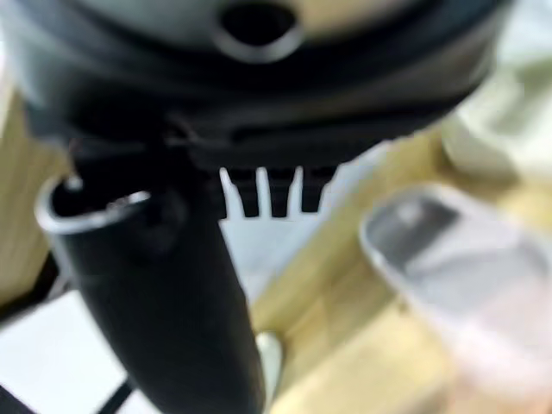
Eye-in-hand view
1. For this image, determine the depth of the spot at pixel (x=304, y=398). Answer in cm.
28.8 cm or so.
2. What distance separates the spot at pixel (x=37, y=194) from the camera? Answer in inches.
The camera is 9.5 in from the spot at pixel (x=37, y=194).
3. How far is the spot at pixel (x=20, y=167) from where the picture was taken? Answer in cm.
It's 21.9 cm away.
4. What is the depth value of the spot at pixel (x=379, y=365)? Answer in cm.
That's 23.4 cm.
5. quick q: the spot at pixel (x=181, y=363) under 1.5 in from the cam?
No
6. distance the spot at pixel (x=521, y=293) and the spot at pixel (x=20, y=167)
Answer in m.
It's about 0.397 m.
